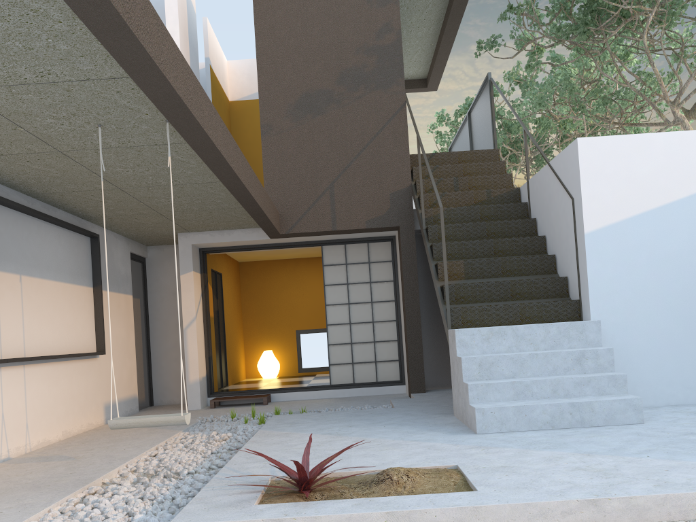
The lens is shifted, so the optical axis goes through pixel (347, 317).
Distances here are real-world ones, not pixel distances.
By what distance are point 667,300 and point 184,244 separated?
5.33m

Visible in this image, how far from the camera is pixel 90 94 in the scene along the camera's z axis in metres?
3.23

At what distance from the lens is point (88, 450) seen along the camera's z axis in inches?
191

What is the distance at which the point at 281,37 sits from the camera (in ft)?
23.5

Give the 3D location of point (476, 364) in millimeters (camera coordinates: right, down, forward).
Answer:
(974, 357, 4560)

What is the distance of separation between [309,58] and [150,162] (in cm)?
345

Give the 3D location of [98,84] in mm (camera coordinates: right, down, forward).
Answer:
(-1294, -1211, 3117)

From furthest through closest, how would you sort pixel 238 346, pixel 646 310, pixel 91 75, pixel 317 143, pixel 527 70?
pixel 238 346 > pixel 527 70 > pixel 317 143 > pixel 646 310 > pixel 91 75

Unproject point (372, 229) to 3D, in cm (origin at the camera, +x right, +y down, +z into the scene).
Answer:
(29, -106, 719)

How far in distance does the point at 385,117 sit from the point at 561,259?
2873 mm

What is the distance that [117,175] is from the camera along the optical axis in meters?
4.76

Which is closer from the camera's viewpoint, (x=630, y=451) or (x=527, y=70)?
(x=630, y=451)

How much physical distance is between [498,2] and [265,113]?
1511cm

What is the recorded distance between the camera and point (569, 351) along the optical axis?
14.9 ft

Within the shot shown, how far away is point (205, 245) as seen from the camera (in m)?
7.61

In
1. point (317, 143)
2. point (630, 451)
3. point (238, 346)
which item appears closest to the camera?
point (630, 451)

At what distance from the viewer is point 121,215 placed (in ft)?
20.5

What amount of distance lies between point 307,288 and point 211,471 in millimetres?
6882

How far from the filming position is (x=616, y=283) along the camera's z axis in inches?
194

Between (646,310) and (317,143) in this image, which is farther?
(317,143)

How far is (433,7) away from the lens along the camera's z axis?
327 inches

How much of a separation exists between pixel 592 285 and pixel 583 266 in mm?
185
